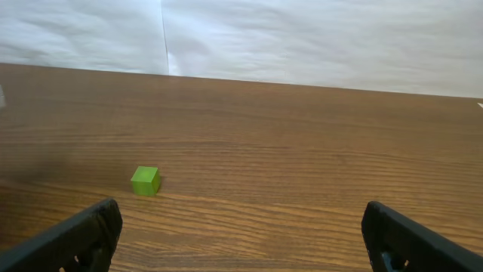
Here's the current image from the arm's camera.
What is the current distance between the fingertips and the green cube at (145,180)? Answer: 24.5 centimetres.
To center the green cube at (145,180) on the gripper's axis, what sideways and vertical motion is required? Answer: Left by 12.4 centimetres, down by 12.0 centimetres.
